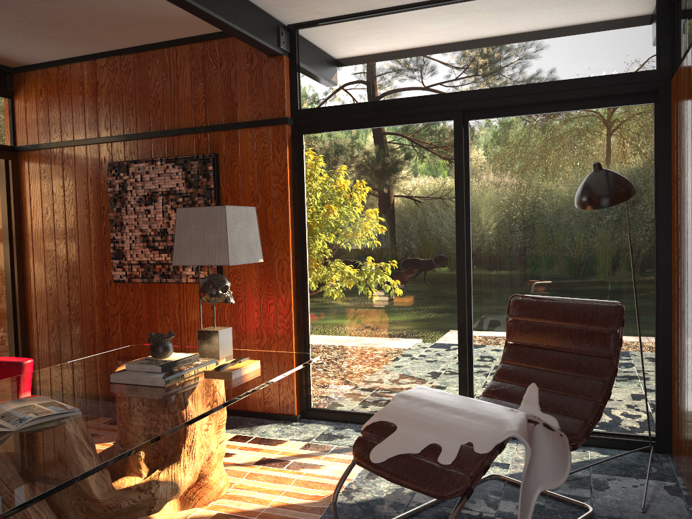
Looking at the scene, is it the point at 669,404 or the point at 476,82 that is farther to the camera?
the point at 476,82

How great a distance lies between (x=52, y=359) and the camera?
469 cm

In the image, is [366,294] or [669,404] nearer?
[669,404]

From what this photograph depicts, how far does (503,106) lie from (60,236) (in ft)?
11.1

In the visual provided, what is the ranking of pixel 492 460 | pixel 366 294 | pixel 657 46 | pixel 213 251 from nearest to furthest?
pixel 492 460 → pixel 213 251 → pixel 657 46 → pixel 366 294

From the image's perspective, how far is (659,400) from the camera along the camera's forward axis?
3.20m

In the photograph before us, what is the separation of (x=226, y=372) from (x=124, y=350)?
99 cm

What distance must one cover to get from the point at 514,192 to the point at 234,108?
189cm

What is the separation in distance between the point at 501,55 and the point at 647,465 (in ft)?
7.64

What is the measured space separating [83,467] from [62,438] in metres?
0.29

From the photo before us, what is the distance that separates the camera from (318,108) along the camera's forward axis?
12.5ft

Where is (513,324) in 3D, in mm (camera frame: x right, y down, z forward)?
(846, 325, 3019)

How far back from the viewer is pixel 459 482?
198 cm

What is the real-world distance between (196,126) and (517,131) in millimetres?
2114

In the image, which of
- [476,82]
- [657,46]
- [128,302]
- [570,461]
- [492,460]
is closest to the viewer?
[492,460]

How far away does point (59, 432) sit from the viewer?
1.86 meters

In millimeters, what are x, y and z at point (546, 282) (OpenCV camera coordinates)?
(1146, 130, 3428)

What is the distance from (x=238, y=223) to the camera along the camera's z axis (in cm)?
282

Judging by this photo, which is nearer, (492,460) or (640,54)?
(492,460)

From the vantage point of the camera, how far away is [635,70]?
3165 mm

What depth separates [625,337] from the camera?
3292 mm

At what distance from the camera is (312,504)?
2.71 meters

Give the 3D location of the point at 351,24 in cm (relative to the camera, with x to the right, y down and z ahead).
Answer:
(4, -146, 373)
